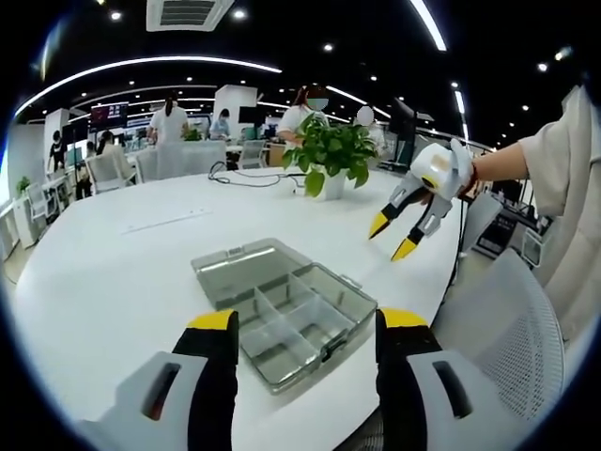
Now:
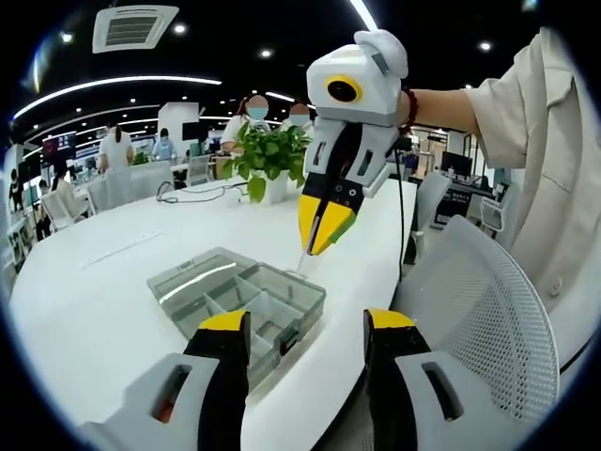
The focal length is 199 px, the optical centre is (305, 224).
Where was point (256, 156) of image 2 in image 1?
[319, 150]
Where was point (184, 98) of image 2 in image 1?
[243, 82]
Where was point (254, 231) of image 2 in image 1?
[308, 226]
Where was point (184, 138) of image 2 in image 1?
[240, 121]
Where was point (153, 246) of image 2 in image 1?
[201, 224]
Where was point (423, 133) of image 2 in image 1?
[477, 150]
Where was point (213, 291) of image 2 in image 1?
[264, 285]
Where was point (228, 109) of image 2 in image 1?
[287, 98]
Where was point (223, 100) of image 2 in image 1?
[283, 88]
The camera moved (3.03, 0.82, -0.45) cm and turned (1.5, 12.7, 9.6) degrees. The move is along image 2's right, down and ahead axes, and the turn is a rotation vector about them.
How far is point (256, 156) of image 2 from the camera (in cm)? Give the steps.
In image 1: (319, 150)
Lens distortion: small
Corrected for the turn = (319, 150) rotated by (-1.5, -12.7, -9.6) degrees = (263, 157)
Shift in x = 263 − 256 = 7 px, too small to triangulate
Depth by eye ≈ 66.5 cm
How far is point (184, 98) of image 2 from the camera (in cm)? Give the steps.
In image 1: (243, 82)
Lens distortion: too large to triangulate
Depth by eye ≈ 388.3 cm
